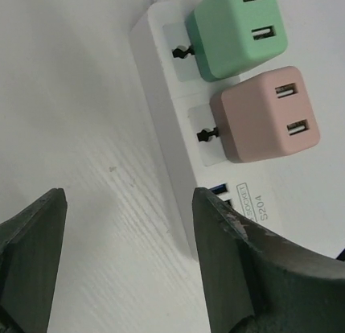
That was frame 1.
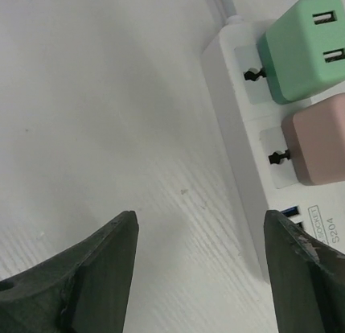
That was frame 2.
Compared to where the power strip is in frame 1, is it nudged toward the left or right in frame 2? Right.
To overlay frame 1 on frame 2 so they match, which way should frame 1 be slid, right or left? Right.
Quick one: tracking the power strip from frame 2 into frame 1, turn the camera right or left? Left.
